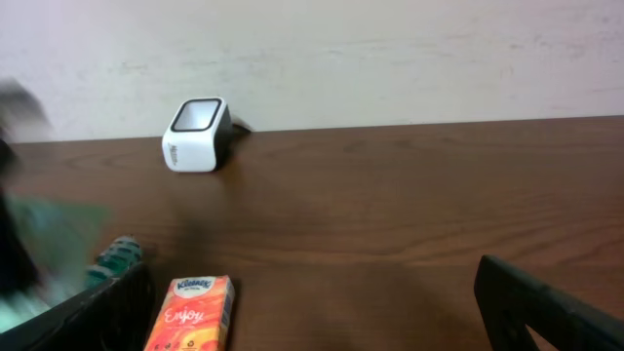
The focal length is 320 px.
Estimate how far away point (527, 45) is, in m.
0.504
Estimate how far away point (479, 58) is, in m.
0.520
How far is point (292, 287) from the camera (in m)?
0.296
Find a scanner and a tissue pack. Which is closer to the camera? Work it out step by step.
Scanner: at (196, 132), depth ≈ 47.7 cm
Tissue pack: at (190, 312), depth ≈ 24.6 cm
Comparison: 24.6 < 47.7
Closer to the camera: tissue pack
